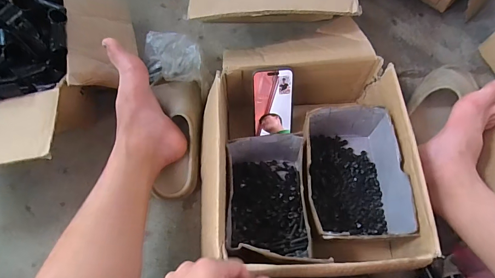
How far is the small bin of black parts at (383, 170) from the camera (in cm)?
53.9
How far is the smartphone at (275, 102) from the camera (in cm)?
57.2
